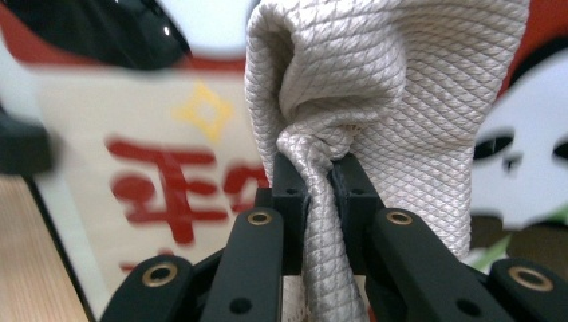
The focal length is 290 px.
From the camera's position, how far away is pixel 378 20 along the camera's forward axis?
0.244 feet

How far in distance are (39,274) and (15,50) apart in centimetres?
17.2

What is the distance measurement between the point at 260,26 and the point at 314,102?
0.027 metres

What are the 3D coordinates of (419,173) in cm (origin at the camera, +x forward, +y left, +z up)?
(9.9, -4.7, -0.5)

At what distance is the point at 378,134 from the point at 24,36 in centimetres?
11.7

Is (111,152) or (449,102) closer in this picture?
(449,102)

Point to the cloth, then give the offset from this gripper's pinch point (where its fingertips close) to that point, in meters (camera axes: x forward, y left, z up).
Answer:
(389, 86), offset (-0.030, -0.021, 0.028)

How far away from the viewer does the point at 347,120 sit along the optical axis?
0.089 metres

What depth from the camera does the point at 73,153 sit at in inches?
4.29

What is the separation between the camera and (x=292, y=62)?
0.078m

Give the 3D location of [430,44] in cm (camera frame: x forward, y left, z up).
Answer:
(8.1, -4.1, 3.3)

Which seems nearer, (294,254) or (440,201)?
(294,254)

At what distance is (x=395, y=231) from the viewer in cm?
6.6

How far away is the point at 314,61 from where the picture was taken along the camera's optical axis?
0.249 feet

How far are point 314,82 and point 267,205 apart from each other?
3.7cm

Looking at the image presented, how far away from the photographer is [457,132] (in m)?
0.091

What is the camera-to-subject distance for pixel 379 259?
6.9cm

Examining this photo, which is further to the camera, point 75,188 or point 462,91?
point 75,188
